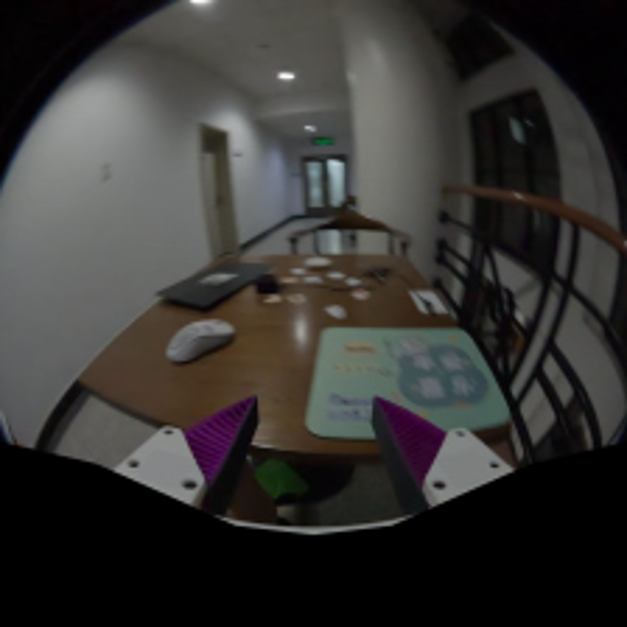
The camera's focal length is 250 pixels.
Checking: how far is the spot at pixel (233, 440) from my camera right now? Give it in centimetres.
10.2 cm

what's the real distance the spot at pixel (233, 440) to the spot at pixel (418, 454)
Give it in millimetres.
86 mm

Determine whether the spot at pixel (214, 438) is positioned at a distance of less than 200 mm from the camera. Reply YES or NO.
YES

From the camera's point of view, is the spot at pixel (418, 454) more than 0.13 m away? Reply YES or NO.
NO

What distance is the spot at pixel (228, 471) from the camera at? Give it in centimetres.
8.6 cm

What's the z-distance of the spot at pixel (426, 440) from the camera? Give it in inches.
3.8 in

